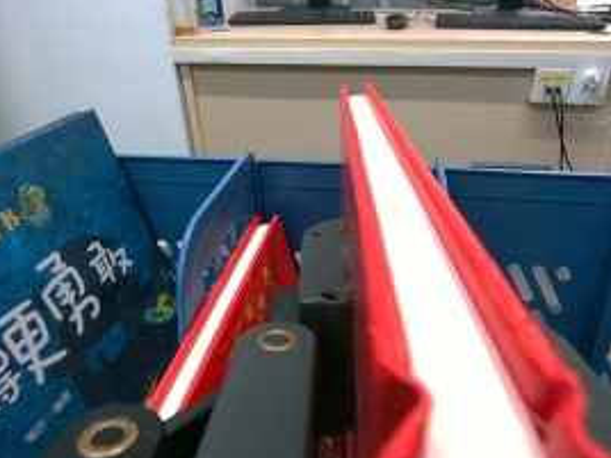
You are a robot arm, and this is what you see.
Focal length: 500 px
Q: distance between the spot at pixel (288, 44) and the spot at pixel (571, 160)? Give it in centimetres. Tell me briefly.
That's roughly 80 centimetres.
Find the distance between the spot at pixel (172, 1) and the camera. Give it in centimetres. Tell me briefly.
It's about 131 centimetres away.
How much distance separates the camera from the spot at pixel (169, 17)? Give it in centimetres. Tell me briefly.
130 centimetres or so.
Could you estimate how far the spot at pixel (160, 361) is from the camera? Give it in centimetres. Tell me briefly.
Maybe 25 centimetres.
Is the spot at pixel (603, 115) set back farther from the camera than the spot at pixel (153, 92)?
Nope.
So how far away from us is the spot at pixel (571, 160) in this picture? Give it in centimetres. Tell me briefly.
Roughly 127 centimetres from the viewpoint.
